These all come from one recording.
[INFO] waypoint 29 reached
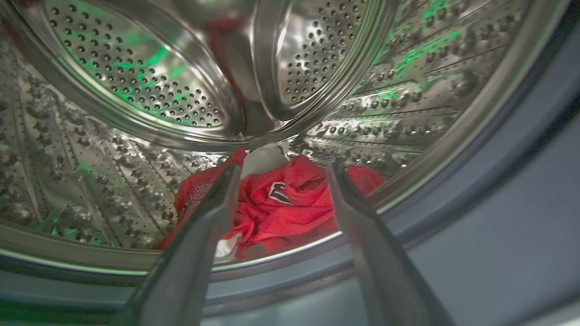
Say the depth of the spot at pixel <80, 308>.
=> ~12.3 cm
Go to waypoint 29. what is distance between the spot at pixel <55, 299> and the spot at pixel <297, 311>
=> ~14.7 cm
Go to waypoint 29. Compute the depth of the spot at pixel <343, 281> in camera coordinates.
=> ~16.4 cm
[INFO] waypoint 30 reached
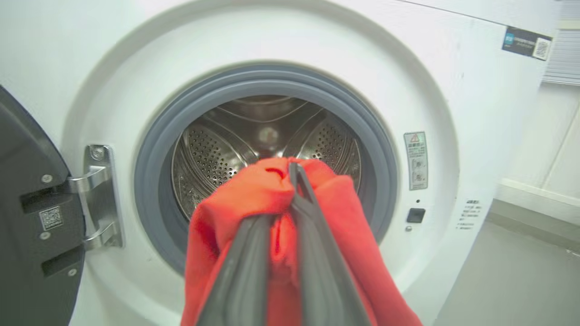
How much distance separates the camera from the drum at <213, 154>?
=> ~67.5 cm
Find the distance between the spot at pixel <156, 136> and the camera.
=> ~25.6 cm
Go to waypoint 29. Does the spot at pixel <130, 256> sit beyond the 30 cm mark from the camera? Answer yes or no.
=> no
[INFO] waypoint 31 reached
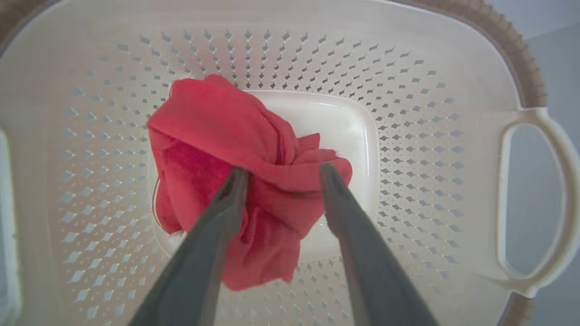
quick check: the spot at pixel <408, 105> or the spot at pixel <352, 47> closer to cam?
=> the spot at pixel <352, 47>
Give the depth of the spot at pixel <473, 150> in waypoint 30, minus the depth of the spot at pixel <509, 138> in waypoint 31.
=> 12.3 cm
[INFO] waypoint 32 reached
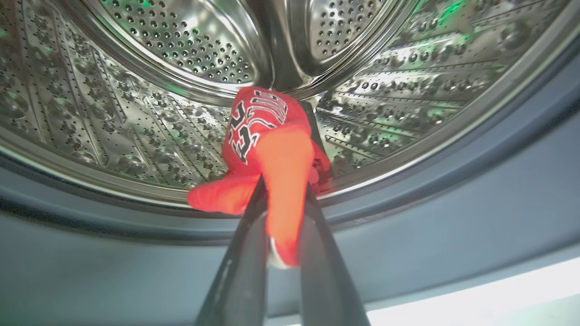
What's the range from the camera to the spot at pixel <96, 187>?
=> ~14.6 cm
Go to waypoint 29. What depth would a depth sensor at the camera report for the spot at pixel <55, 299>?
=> ~11.8 cm
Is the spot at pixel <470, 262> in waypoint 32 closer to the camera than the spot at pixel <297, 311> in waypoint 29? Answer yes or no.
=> yes
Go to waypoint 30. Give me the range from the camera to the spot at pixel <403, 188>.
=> ~30.2 cm
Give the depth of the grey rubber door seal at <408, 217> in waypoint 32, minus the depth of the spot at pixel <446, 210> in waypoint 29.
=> 2.4 cm
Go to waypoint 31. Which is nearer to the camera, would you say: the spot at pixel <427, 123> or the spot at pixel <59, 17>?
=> the spot at pixel <59, 17>
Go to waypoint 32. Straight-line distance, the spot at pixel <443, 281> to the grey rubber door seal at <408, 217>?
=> ~4.7 cm
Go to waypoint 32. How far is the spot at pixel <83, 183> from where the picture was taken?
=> ~13.9 cm
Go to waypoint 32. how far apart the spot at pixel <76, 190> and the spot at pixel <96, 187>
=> ~1.3 cm
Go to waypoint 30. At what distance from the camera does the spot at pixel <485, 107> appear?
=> ~25.2 cm
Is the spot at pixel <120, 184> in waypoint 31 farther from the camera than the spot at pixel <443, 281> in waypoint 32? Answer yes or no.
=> yes
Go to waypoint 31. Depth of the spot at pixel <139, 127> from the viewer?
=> ~18.8 cm
